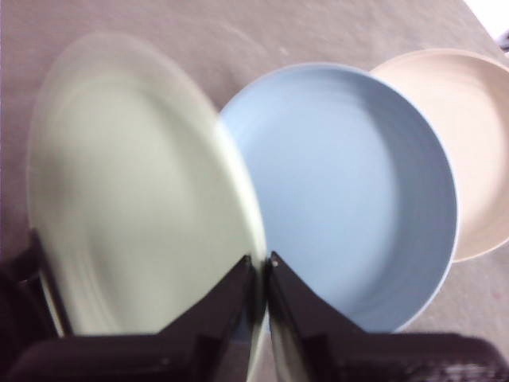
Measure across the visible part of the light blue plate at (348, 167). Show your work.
Actual size ~ 18.0 cm
Opposite edges: (308, 64), (401, 326)
Apparent size = sqrt((401 - 308)**2 + (326 - 64)**2) = 278 px
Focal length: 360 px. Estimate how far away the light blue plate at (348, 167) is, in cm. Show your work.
Distance from the camera = focal length * actual size / apparent size = 360 * 18.0 / 278 = 23.3 cm
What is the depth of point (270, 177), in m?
0.288
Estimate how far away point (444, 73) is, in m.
0.338
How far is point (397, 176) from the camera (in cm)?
23.3
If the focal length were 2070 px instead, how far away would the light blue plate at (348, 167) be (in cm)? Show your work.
Distance from the camera = focal length * actual size / apparent size = 2070 * 18.0 / 278 = 134.0 cm
